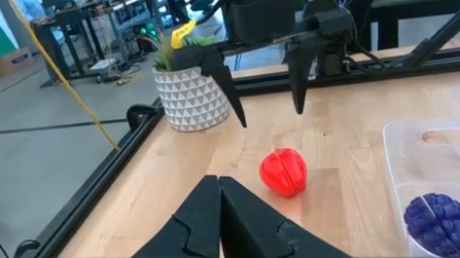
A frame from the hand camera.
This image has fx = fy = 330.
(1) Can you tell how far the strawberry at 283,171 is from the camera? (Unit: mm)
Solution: 407 mm
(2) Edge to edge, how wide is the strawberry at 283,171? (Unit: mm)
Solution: 55 mm
